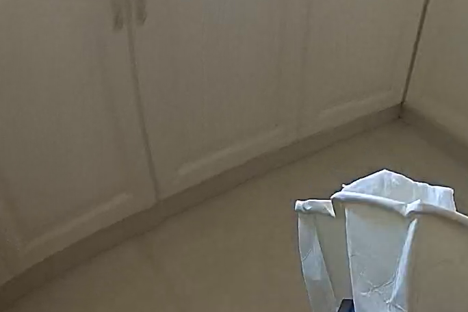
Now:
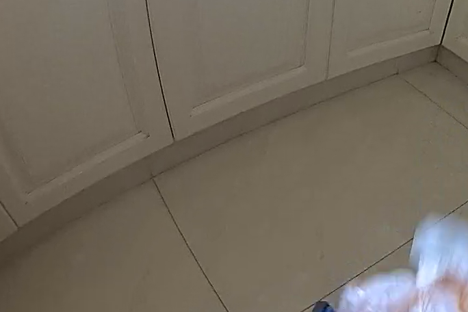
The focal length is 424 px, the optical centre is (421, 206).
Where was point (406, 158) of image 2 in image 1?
hidden
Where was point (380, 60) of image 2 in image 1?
[346, 120]
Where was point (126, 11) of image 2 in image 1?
[116, 78]
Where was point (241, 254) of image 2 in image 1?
[226, 305]
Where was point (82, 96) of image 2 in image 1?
[75, 156]
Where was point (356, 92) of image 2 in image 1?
[325, 152]
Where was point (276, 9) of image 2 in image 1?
[251, 77]
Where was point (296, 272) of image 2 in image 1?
out of view
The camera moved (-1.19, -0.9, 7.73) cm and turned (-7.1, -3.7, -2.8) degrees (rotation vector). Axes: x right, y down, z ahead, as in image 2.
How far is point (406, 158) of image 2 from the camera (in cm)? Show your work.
Same point in image 1: hidden, so can't triangulate
Estimated depth ≈ 104.4 cm
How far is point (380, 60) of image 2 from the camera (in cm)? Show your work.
Same point in image 1: (346, 120)
Lens distortion: too large to triangulate
Estimated depth ≈ 115.8 cm
